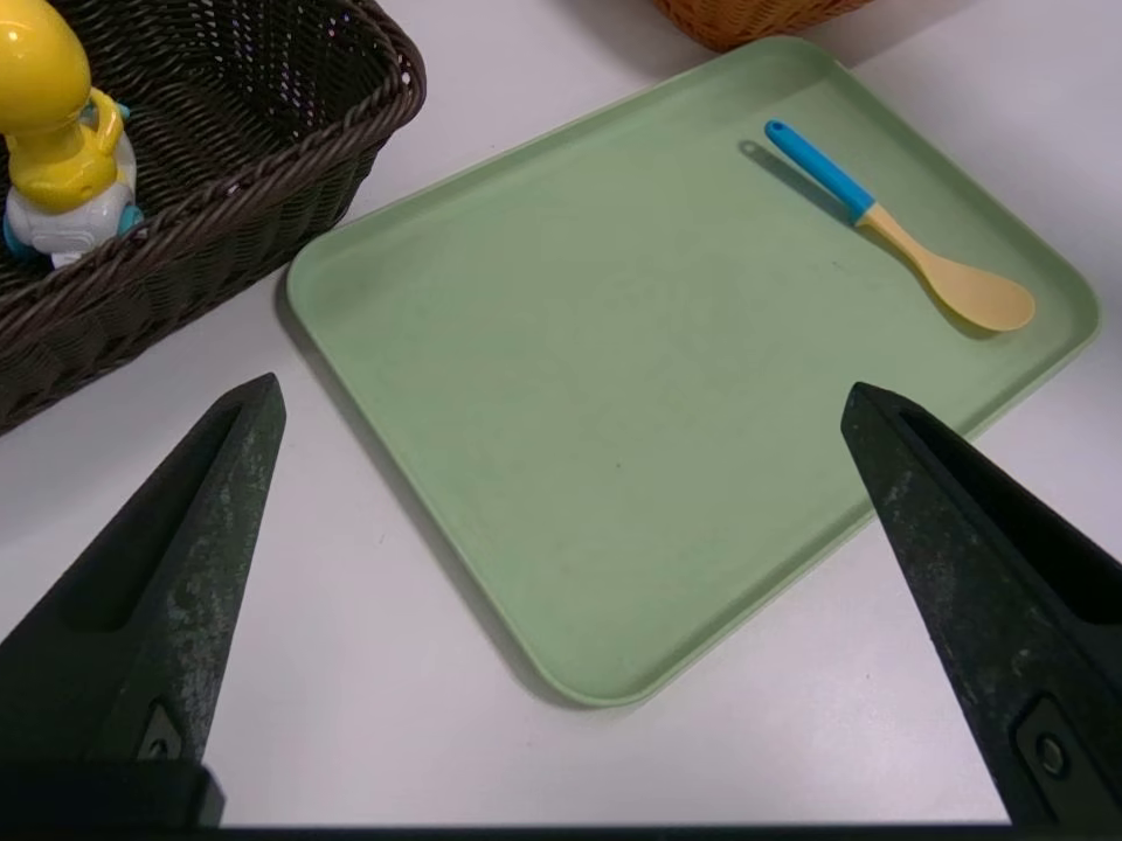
Suppose another picture is butted against this photo's right edge. Is the blue handle nearer that shared border than the opposite edge?
Yes
To drop the blue handle out of the shot soonest, which way should the camera pan, right or left?
Left
